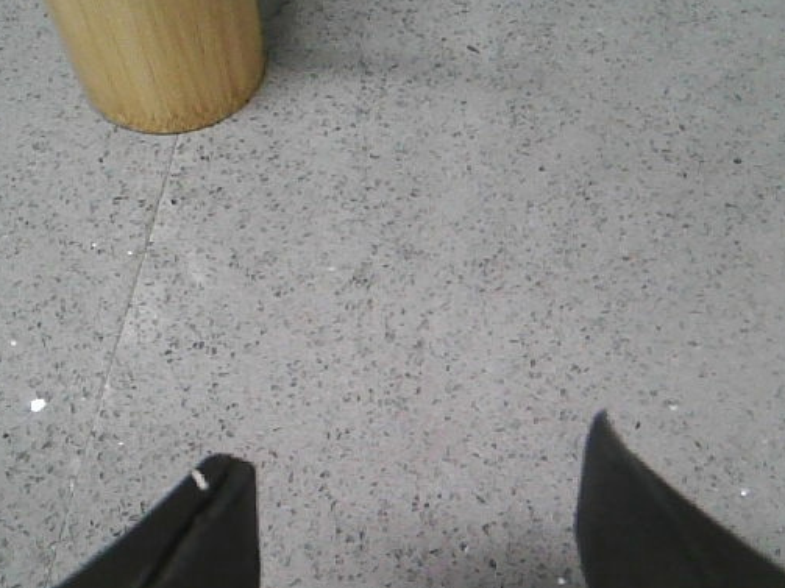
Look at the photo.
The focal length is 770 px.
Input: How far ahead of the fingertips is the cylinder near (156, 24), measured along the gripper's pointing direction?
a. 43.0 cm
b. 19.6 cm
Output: b
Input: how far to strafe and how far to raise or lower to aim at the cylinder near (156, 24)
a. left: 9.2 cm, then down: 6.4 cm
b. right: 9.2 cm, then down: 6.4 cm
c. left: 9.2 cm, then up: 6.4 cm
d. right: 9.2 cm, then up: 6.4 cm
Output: c
